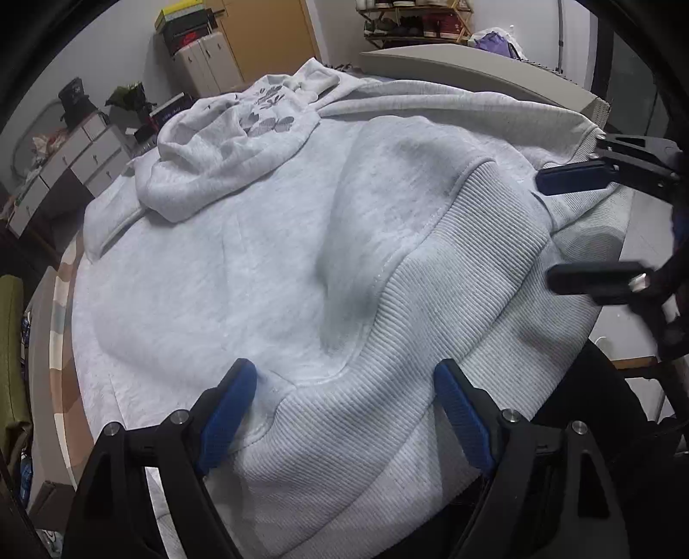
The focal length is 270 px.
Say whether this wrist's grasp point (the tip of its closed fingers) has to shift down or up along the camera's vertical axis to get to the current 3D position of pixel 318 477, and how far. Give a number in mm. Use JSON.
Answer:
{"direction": "down", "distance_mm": 39}

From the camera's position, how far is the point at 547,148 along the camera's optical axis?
158mm

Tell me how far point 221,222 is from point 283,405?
177 mm

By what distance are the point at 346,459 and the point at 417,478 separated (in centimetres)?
3.5

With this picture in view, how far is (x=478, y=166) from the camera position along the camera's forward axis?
10.2 centimetres

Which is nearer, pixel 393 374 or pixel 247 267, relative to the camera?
pixel 393 374

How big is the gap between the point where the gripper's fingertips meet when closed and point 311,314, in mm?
32

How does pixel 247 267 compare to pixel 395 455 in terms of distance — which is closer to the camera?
pixel 395 455

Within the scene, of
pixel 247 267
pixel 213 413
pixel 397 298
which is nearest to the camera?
pixel 213 413

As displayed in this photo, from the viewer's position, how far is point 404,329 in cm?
9.9

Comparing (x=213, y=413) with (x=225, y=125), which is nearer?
(x=213, y=413)

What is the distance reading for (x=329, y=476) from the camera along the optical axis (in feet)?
0.29

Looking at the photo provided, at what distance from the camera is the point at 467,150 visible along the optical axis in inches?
4.17

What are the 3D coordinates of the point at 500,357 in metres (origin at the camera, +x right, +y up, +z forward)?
(0.075, -0.030, 0.109)

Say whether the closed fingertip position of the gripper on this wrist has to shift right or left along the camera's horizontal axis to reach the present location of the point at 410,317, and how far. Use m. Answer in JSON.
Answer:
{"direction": "right", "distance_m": 0.025}

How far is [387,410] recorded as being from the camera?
97 millimetres

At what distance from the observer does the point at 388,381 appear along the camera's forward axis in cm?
9.5

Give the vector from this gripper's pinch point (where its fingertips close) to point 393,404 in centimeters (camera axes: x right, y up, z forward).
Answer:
(2.0, -0.9, -3.2)

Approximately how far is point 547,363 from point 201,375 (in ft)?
0.62

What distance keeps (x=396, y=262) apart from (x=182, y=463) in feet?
0.33

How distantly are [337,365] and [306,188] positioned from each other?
0.16 meters

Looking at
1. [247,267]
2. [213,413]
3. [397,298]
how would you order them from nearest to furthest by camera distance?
[213,413] < [397,298] < [247,267]

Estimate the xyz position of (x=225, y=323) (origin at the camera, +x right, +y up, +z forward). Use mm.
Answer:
(-76, -17, 154)

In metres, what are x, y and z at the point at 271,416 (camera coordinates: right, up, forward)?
(-0.030, -0.049, 0.096)

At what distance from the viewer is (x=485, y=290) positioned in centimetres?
10.5

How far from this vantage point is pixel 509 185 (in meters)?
0.10

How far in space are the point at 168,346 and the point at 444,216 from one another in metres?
0.18
